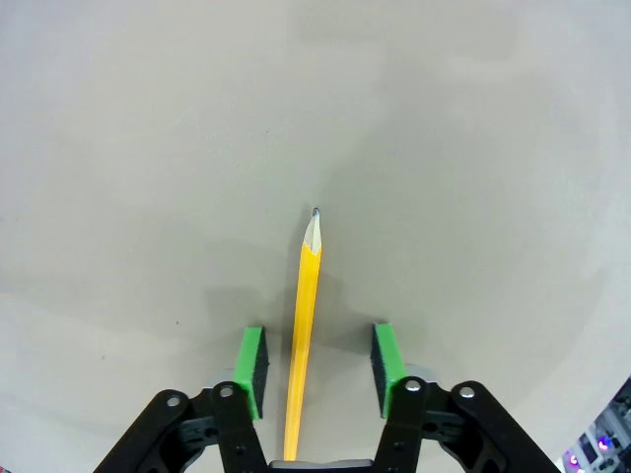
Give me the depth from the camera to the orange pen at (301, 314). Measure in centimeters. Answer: 14 centimeters.
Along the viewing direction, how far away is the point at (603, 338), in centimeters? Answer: 17 centimeters.
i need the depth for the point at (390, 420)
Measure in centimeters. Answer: 9 centimeters.
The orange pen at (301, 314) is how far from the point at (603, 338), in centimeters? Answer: 19 centimeters.
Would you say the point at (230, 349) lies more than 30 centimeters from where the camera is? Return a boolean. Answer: False
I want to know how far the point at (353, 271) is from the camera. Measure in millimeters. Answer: 140 millimeters.
